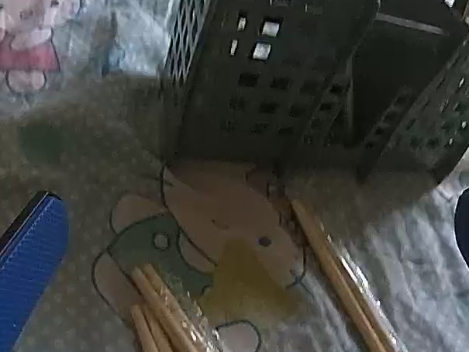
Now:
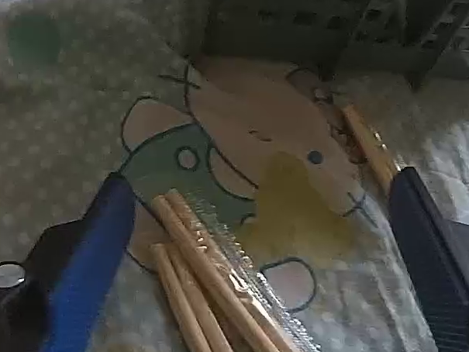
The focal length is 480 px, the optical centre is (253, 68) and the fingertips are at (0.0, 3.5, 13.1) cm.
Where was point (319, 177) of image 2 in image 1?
[267, 257]
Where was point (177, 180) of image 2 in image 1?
[152, 257]
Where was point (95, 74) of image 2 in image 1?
[90, 171]
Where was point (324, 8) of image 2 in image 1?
[274, 121]
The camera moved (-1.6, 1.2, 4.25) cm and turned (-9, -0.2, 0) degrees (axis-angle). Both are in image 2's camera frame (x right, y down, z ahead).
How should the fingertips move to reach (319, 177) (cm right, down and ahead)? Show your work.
Same point in image 1: (267, 257)
Lens distortion: significant, but it mostly cancels in the depth
With the camera's turn undone = (267, 257) rotated by (9, 0.2, 0) degrees = (268, 174)
Disparity in x = 268 − 319 = -51 px
Pixels from centre = 268 − 253 = 15 px
Depth = (focal length × move right − pixels from centre × move ahead) ÷ disparity = (480 × (-1.6) − 15 × 4.25) ÷ (-51) = (-768 − 63.75) ÷ (-51) = -831.75 ÷ (-51) = 16.3 cm
Right of the camera = (x − centre x) × depth ÷ focal length = (319 − 253) × 16.3 ÷ 480 = 2.2 cm
Down from the camera = (y − centre y) × depth ÷ focal length = (177 − 68) × 16.3 ÷ 480 = 3.7 cm
From the fingertips = (right, down, depth) − fingertips = (2.2, 3.7, 16.3) − (0.0, 3.5, 13.1) = (2.2, 0.2, 3.2) cm
Between the fingers? no
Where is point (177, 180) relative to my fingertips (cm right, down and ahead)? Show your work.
Same point in image 1: (152, 257)
Lens distortion: too large to triangulate
Estimated depth ≈ 14.5 cm
Right of the camera = (x − centre x) × depth ÷ focal length = (177 − 253) × 14.5 ÷ 480 = -2.3 cm
Down from the camera = (y − centre y) × depth ÷ focal length = (180 − 68) × 14.5 ÷ 480 = 3.4 cm
From the fingertips = (right, down, depth) − fingertips = (-2.3, 3.4, 14.5) − (0.0, 3.5, 13.1) = (-2.3, -0.1, 1.4) cm
Between the fingers? maybe
